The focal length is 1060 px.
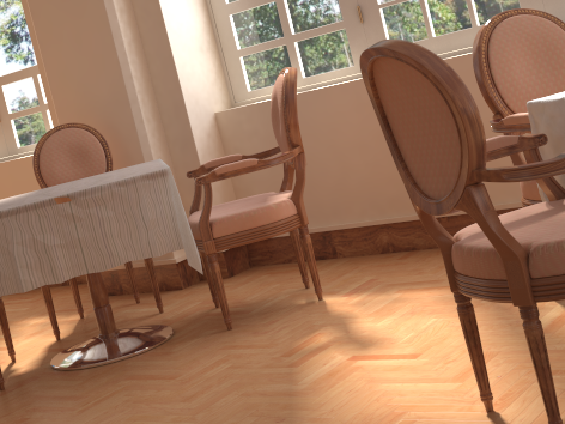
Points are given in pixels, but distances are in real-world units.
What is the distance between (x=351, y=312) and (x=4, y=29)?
10.9 ft

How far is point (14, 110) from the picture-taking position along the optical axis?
20.9 feet

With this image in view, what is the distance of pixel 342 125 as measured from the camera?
488 centimetres

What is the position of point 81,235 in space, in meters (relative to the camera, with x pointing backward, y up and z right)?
(-3.85, -0.09, -0.73)

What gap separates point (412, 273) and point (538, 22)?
1250mm

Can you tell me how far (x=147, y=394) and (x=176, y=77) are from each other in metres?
2.04

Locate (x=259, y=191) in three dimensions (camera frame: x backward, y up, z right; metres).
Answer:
(-5.25, 0.10, -0.12)

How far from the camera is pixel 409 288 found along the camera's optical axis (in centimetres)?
413

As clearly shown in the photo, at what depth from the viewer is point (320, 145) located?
498 cm

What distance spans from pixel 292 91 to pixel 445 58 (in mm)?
863

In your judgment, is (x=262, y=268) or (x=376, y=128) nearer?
(x=376, y=128)

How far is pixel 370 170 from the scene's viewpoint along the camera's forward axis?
4.86m

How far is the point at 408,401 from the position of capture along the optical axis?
9.37 feet

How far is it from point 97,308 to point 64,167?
1.06m

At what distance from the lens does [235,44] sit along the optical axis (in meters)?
5.30

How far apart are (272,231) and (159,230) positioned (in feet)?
1.53

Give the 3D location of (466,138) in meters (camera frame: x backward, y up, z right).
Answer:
(-2.24, 0.15, 0.38)

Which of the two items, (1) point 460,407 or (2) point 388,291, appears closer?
(1) point 460,407

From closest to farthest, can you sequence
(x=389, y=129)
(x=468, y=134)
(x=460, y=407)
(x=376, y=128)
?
(x=468, y=134)
(x=389, y=129)
(x=460, y=407)
(x=376, y=128)

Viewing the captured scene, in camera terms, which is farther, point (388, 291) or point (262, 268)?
point (262, 268)

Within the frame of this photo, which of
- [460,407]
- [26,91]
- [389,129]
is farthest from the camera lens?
[26,91]

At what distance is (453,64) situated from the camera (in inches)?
177

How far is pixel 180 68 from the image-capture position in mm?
5120
